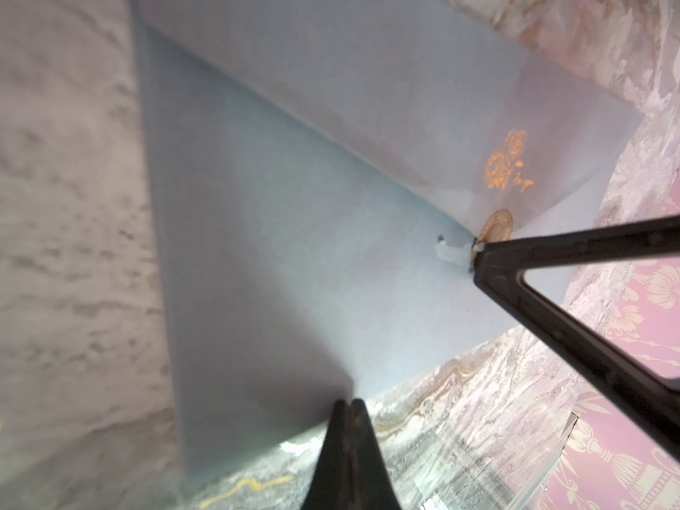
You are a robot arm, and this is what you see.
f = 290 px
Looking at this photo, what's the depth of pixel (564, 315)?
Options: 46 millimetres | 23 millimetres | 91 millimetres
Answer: 91 millimetres
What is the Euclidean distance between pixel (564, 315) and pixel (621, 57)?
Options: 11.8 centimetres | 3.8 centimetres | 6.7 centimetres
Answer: 11.8 centimetres
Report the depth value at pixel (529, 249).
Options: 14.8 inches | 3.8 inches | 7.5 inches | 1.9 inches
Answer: 3.8 inches
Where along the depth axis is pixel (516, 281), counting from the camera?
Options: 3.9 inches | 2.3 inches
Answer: 3.9 inches
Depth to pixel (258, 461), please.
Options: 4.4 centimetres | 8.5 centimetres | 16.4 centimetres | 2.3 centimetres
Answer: 8.5 centimetres
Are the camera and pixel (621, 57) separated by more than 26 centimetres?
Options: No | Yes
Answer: No
